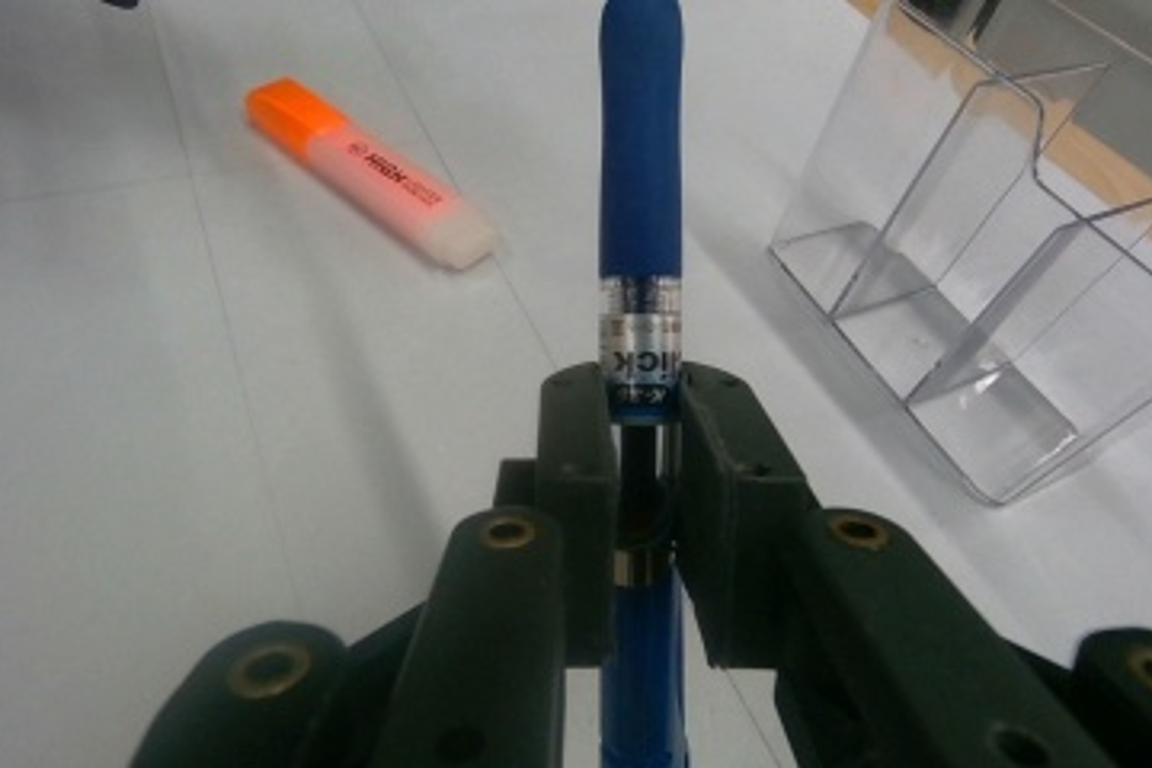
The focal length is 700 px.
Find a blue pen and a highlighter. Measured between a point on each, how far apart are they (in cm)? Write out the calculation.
Blue pen: pixel (638, 158), depth ≈ 9.5 cm
Highlighter: pixel (376, 171), depth ≈ 25.1 cm
Difference in the image plane ≈ 9.3 cm
Depth difference = 25.1 - 9.5 = 15.6 cm
Total distance = √(difference in the image plane² + depth difference²) = √(9.3² + 15.6²) = 18.2 cm
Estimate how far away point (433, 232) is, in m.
0.240
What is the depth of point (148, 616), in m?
0.164
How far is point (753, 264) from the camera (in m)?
0.271
